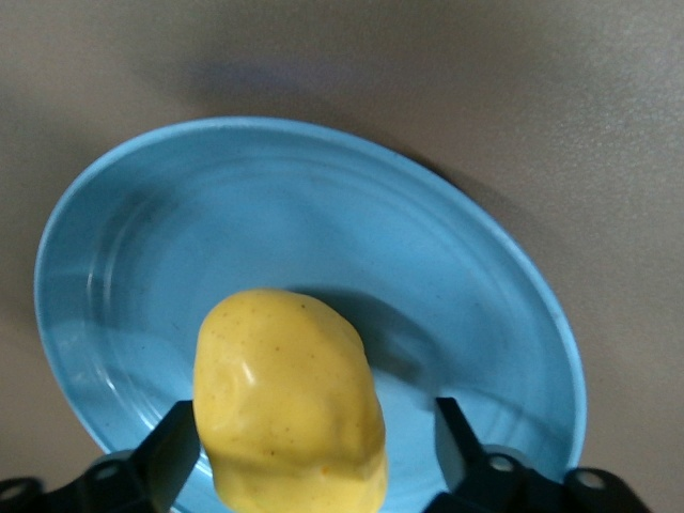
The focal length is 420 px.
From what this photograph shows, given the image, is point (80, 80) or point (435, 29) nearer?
point (435, 29)

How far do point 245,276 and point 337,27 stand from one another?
8.5 centimetres

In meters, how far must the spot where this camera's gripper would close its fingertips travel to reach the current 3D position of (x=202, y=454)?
0.06

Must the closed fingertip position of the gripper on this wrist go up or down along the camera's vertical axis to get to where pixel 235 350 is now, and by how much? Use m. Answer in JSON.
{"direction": "up", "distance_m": 0.034}

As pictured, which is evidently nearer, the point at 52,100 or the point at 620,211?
the point at 620,211

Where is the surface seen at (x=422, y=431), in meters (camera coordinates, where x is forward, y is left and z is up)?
(0.156, -0.030, -0.066)

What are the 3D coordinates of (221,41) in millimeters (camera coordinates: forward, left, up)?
(120, 36, 64)

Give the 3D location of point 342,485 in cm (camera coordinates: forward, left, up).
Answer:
(11.7, 0.1, -6.5)

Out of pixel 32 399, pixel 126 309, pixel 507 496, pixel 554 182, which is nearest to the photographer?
pixel 507 496

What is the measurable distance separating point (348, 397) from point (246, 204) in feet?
0.22

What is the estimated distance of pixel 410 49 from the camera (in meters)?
0.11

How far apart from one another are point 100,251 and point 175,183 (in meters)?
0.04

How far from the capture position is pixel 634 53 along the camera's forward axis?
3.88 inches

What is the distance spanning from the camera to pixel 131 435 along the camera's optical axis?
0.607 ft

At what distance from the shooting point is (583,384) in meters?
0.12

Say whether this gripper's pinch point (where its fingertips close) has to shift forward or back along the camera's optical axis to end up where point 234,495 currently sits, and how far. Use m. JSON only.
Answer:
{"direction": "back", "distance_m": 0.043}

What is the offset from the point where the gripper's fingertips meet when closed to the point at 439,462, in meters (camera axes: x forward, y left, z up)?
(-0.023, -0.043, -0.010)

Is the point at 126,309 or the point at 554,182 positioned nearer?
the point at 554,182

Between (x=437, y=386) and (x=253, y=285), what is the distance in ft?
0.25

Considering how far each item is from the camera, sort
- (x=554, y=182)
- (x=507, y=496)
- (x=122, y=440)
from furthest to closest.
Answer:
(x=122, y=440)
(x=554, y=182)
(x=507, y=496)

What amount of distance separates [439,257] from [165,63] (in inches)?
4.07

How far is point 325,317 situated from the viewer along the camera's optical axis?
12.4 centimetres

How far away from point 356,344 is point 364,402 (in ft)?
0.06

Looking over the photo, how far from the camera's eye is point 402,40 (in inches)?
4.30

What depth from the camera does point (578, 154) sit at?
4.33 inches

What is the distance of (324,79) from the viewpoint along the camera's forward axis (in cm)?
11.8

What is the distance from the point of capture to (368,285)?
138mm
